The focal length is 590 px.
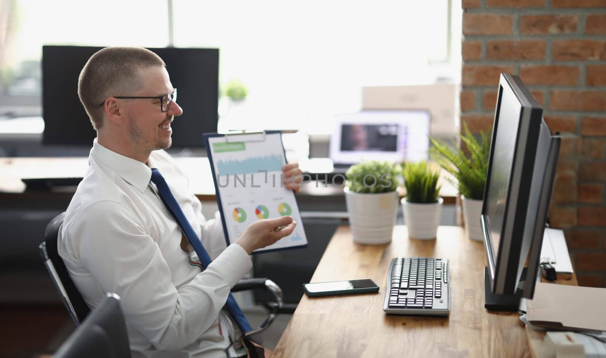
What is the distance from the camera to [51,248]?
1317 mm

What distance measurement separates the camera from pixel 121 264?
1.27 meters

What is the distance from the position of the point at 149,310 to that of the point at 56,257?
0.80 feet

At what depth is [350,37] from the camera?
4512mm

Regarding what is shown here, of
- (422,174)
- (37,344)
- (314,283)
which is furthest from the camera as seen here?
(37,344)

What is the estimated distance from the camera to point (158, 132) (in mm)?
1535

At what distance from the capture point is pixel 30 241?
2924 millimetres

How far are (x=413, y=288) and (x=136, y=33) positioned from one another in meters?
3.88

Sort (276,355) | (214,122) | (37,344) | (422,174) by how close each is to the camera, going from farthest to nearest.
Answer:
(37,344) → (214,122) → (422,174) → (276,355)

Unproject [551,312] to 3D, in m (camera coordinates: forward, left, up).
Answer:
(1.19, -0.50, -0.27)

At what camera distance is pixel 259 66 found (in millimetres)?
4590

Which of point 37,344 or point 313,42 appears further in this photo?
point 313,42

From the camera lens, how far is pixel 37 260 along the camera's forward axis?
2.90 m

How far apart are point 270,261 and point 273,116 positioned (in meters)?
1.78

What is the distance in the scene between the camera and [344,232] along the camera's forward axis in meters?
2.04

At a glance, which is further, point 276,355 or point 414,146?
point 414,146

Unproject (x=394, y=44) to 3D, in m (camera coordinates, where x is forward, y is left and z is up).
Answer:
(4.51, -0.70, 1.02)

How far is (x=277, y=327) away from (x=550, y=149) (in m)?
2.05

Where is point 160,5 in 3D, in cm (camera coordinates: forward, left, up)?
(466, 112, 136)

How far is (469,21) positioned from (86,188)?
4.56ft

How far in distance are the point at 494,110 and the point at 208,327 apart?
1.26 meters

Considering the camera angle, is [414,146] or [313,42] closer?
[414,146]

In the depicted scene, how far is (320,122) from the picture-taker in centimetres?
447
